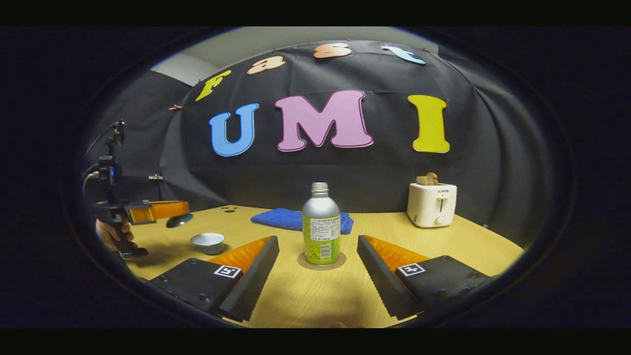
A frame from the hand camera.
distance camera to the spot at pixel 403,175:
53 centimeters
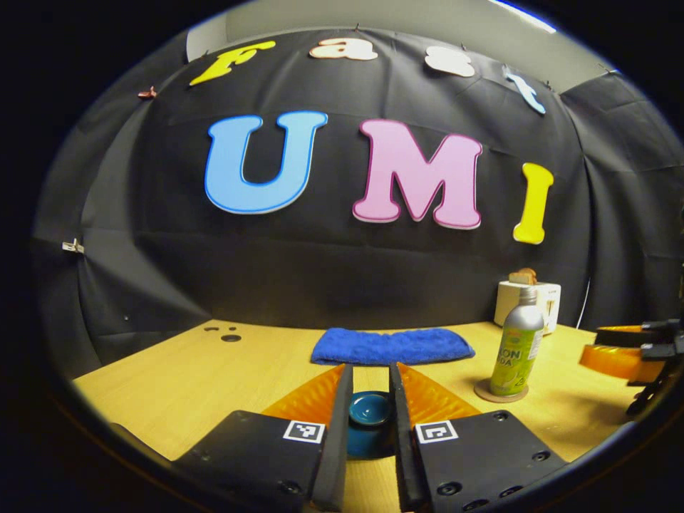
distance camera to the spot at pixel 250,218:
53 centimeters
